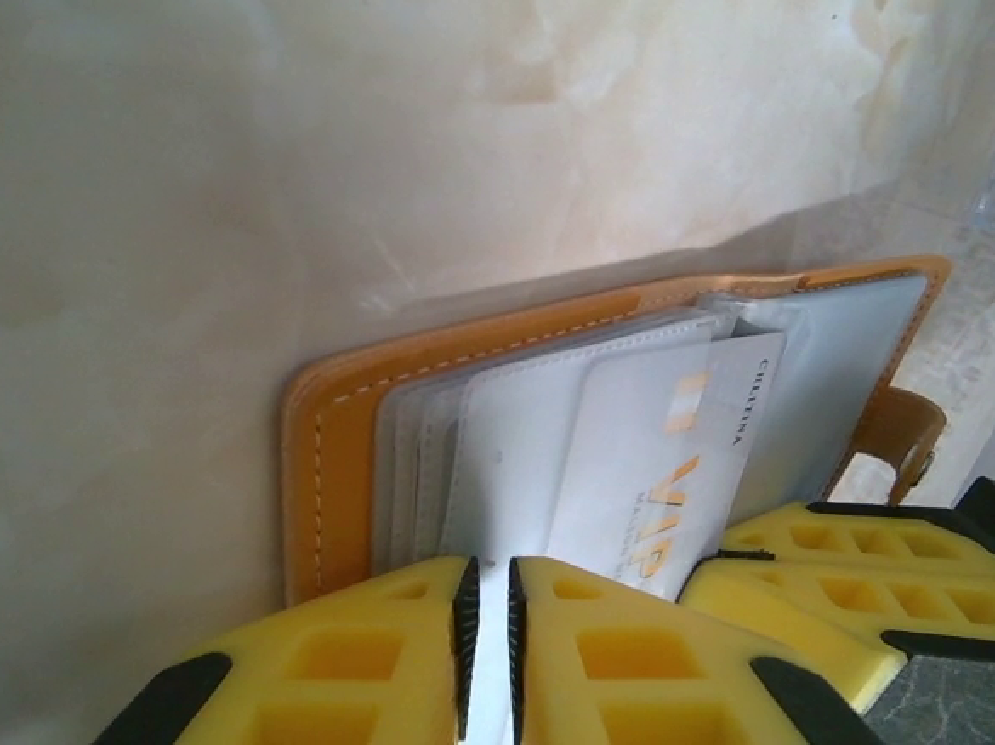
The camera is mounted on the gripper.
Q: Should the end effector go left or right so it's aligned with the card holder at <330, 403>? Tell me briefly.
A: Left, judging by the image.
